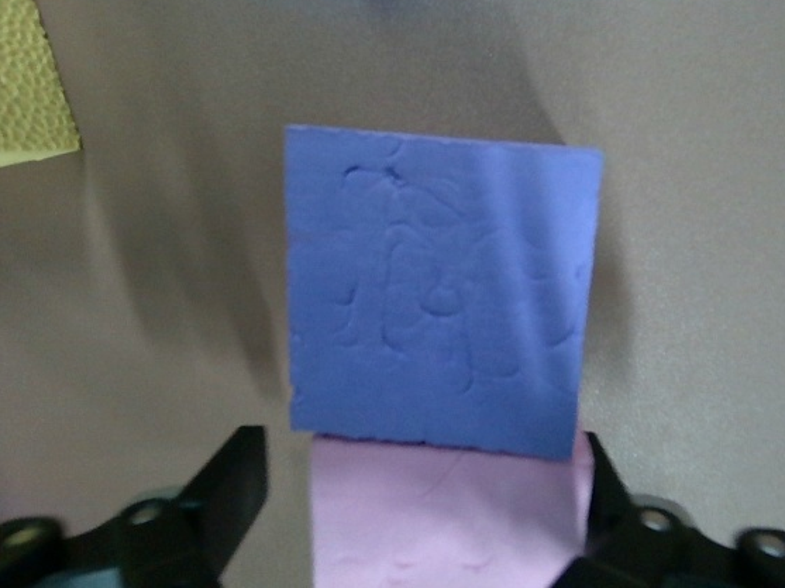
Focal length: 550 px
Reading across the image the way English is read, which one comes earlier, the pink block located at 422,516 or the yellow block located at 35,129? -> the yellow block
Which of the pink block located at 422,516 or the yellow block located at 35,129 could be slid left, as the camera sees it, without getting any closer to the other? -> the yellow block
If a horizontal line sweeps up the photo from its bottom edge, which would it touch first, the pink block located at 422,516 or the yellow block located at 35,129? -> the pink block
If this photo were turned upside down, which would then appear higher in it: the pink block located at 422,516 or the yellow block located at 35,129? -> the pink block
